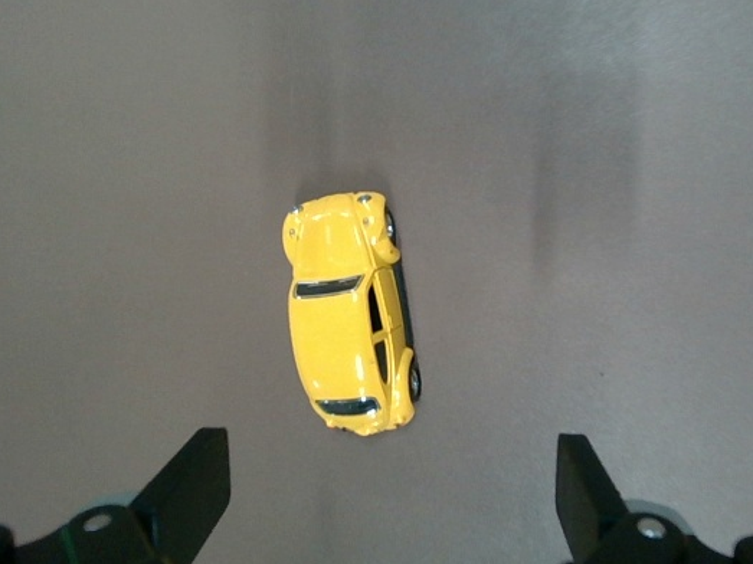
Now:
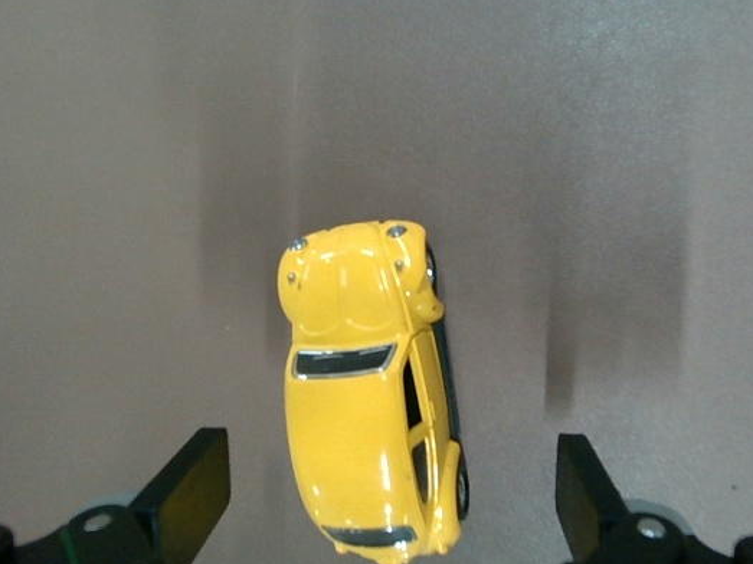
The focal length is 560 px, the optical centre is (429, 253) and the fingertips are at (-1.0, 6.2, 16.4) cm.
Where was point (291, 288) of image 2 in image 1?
[292, 239]
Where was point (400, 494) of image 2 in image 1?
[369, 376]
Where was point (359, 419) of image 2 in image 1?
[337, 323]
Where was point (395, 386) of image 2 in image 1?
[362, 302]
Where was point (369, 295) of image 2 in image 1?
[345, 243]
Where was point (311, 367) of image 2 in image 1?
[306, 291]
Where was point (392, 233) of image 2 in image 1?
[361, 200]
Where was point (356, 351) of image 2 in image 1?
[336, 280]
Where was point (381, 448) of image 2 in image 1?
[355, 345]
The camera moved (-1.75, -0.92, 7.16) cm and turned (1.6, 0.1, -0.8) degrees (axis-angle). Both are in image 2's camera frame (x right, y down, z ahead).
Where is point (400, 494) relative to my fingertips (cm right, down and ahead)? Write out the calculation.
In image 1: (369, 376)
Lens distortion: small
Corrected for the turn = (369, 376) rotated by (-1.6, -0.1, 0.8) degrees = (366, 392)
Shift in y = 392 - 494 = -102 px
Pixels from centre = 392 - 253 = 139 px
Depth = (focal length * move down - pixels from centre * move ahead) / shift = (560 * (-0.92) - 139 * 7.16) / (-102) = (-515.2 - 995.24) / (-102) = -1510.44 / (-102) = 14.8 cm
Right of the camera = (x - centre x) * depth / focal length = (400 - 429) * 14.8 / 560 = -0.8 cm
Down from the camera = (y - centre y) * depth / focal length = (494 - 253) * 14.8 / 560 = 6.4 cm
Offset = (right, down, depth) - fingertips = (-0.8, 6.4, 14.8) - (-1.0, 6.2, 16.4) = (0.2, 0.2, -1.6) cm
Between the fingers? yes
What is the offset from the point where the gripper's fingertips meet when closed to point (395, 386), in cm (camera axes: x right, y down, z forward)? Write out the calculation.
In image 1: (362, 302)
Lens distortion: small
Corrected for the turn = (362, 302) rotated by (-1.6, -0.1, 0.8) degrees = (360, 317)
Shift in y = 317 - 386 = -69 px
Pixels from centre = 317 - 253 = 64 px
Depth = (focal length * move down - pixels from centre * move ahead) / shift = (560 * (-0.92) - 64 * 7.16) / (-69) = (-515.2 - 458.24) / (-69) = -973.44 / (-69) = 14.1 cm
Right of the camera = (x - centre x) * depth / focal length = (395 - 429) * 14.1 / 560 = -0.9 cm
Down from the camera = (y - centre y) * depth / focal length = (386 - 253) * 14.1 / 560 = 3.3 cm
Offset = (right, down, depth) - fingertips = (-0.9, 3.3, 14.1) - (-1.0, 6.2, 16.4) = (0.1, -2.9, -2.3) cm
Between the fingers? no
